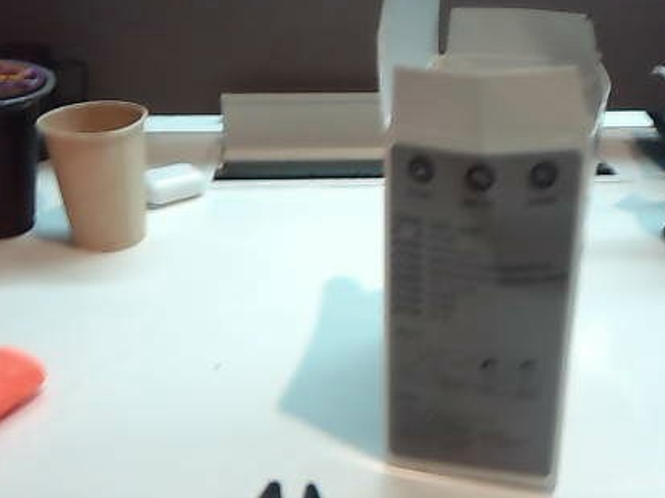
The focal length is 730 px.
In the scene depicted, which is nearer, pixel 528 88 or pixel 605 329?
pixel 528 88

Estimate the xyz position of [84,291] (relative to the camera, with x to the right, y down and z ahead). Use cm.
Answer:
(-16.3, 2.8, 49.6)

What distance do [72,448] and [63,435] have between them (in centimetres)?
1.2

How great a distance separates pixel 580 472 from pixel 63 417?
10.10 inches

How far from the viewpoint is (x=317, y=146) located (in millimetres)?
735

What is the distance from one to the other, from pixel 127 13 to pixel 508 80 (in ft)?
1.832

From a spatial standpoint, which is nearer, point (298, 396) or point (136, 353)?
point (298, 396)

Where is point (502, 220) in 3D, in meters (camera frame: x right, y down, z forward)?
(0.064, -0.011, 0.273)

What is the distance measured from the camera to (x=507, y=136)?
257 millimetres

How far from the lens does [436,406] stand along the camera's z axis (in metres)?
0.325

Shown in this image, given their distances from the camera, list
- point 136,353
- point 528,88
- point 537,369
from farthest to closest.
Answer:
point 136,353
point 537,369
point 528,88

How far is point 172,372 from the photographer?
1.368 feet

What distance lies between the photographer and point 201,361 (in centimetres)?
42.6

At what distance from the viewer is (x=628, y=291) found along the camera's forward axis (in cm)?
48.6

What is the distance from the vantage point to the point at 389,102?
26.8cm

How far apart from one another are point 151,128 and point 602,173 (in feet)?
1.497

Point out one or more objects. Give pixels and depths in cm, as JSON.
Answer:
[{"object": "mask box", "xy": [489, 261], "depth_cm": 28.3}]

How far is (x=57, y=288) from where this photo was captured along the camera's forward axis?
1.642 feet
